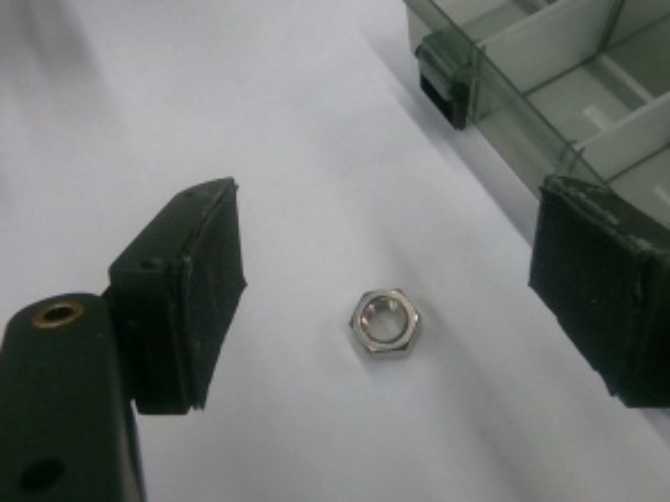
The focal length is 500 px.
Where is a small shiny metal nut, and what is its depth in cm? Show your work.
Location: (382, 301)
Opposite edges: (361, 299), (410, 347)
Size in the image = √((410 − 361)² + (347 − 299)²) = 69 px
True size ≈ 2.2 cm
Depth = focal length × true size ÷ size in the image = 500 × 2.2 ÷ 69 = 15.9 cm
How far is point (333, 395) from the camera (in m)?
0.163
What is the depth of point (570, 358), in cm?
15.7
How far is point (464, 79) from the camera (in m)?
0.173
